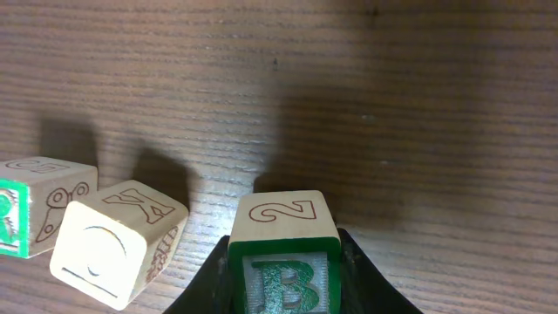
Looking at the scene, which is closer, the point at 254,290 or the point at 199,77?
the point at 254,290

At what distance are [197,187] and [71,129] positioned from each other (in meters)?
0.061

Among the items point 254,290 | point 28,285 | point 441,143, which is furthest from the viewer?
point 28,285

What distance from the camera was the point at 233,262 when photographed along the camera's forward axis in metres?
0.076

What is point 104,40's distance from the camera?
0.370ft

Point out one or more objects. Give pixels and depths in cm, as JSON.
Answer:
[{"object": "yellow cube", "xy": [113, 242], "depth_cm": 9.0}]

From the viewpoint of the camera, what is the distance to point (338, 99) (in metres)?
0.102

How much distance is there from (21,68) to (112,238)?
3.57 inches

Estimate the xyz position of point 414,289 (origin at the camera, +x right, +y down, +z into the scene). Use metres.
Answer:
(0.053, 0.051, 0.107)

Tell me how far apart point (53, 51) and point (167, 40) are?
0.052m

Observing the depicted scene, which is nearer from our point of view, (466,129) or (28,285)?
(466,129)

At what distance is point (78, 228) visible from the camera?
91mm

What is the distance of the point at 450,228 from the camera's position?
0.102 m

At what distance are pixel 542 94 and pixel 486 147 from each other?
0.077 feet

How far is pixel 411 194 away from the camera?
0.102 metres

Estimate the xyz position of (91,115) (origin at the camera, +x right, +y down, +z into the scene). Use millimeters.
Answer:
(-78, -17, 118)

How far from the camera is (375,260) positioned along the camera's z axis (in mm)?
108

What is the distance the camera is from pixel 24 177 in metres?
0.097
